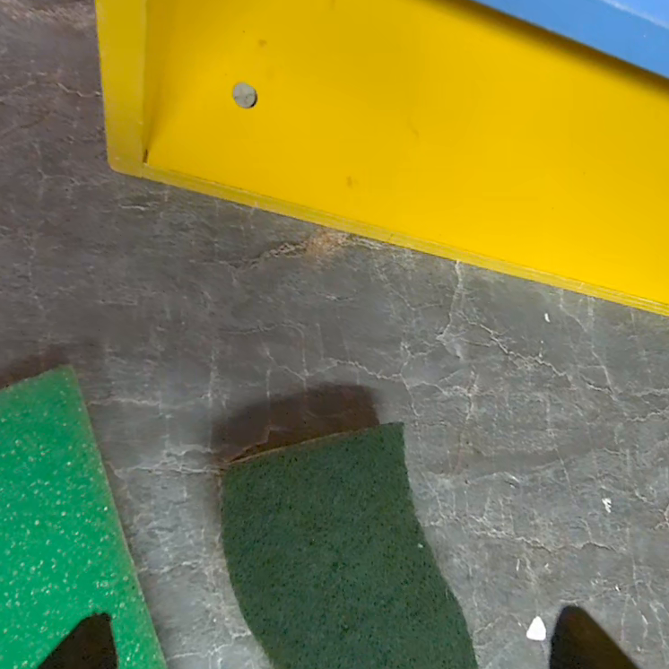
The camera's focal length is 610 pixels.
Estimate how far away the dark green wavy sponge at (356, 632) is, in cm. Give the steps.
True size ~ 6.9 cm
Edges: (266, 656), (460, 606)
Apparent size = sqrt((460 - 266)**2 + (656 - 606)**2) = 200 px
Depth = focal length * true size / apparent size = 610 * 6.9 / 200 = 21.0 cm
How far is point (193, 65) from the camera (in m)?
0.229
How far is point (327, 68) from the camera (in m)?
0.247
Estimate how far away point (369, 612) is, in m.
0.201
